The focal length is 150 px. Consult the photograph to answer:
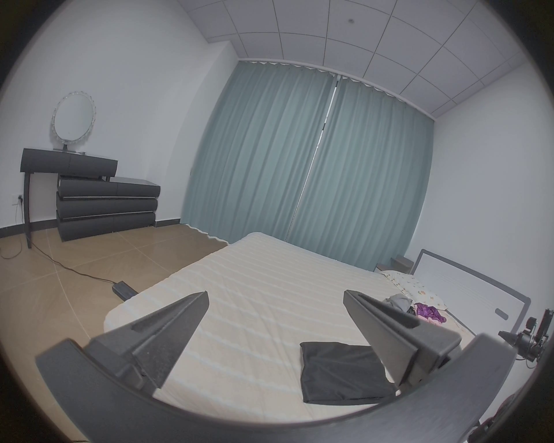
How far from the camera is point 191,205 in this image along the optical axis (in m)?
2.051

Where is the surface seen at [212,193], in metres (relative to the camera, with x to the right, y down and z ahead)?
(-0.898, -0.395, 1.984)

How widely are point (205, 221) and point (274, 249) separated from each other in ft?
4.259

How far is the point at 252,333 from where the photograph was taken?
0.392 meters

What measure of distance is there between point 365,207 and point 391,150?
87.8cm

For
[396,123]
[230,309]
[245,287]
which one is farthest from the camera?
[396,123]

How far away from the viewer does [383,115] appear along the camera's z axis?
4.997 feet

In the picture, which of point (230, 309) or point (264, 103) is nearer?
point (230, 309)

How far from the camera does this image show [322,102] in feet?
5.346

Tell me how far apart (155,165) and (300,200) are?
78.23 inches

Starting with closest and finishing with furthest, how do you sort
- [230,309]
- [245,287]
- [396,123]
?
[230,309], [245,287], [396,123]

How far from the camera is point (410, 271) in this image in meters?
1.414

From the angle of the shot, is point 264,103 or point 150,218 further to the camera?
point 264,103

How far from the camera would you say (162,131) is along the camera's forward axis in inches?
59.87

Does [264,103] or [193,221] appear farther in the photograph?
[193,221]

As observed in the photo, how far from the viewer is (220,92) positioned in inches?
69.73

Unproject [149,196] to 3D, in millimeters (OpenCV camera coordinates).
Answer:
(-1547, -305, 1476)

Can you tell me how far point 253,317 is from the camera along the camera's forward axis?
460 millimetres

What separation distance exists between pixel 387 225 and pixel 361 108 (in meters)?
1.630

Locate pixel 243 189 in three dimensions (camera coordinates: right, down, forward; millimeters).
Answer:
(-423, -417, 1909)

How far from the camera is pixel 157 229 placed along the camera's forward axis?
157.8 cm

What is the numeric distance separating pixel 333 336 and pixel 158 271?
124.4 centimetres

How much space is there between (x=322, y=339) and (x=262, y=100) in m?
2.515
